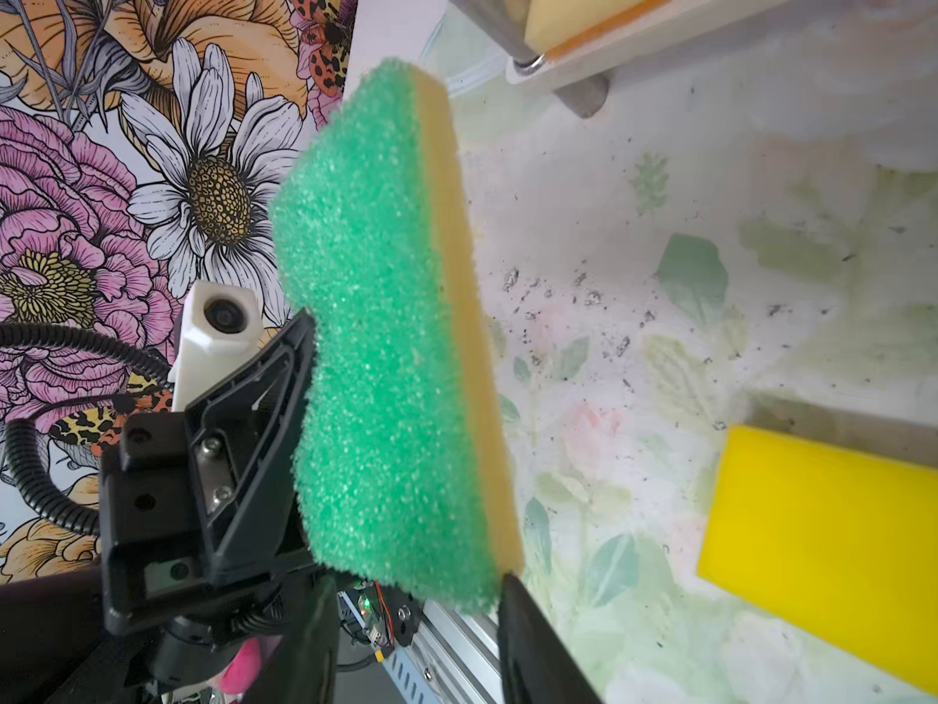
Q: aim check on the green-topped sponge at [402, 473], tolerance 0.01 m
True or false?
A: false
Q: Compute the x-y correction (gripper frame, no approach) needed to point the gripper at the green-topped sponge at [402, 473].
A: 0.004 m to the left, 0.024 m up
